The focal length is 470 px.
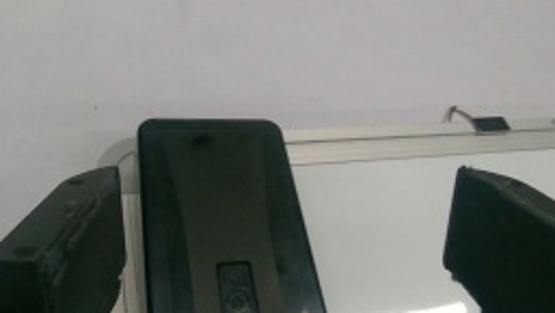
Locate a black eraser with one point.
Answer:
(232, 288)

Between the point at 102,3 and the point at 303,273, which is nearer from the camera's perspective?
the point at 303,273

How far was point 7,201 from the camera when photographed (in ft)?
0.54

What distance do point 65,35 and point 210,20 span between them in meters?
0.07

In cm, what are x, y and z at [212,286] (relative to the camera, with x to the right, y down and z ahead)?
(-1.8, 3.5, 12.4)

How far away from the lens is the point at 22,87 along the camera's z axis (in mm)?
195

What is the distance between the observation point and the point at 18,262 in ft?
0.20

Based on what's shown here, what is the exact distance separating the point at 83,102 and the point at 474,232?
165 millimetres

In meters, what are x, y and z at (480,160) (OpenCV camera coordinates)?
(0.090, 0.002, 0.219)

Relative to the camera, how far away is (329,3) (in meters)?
0.28

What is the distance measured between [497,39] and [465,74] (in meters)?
0.05

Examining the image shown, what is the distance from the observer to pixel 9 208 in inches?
6.37

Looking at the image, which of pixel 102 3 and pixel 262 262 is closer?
pixel 262 262

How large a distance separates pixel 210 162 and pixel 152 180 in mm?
19

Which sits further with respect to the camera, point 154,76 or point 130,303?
point 154,76

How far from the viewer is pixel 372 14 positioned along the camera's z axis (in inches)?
11.22

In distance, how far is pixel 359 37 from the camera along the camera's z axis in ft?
0.88

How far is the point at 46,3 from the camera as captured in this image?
22.8cm
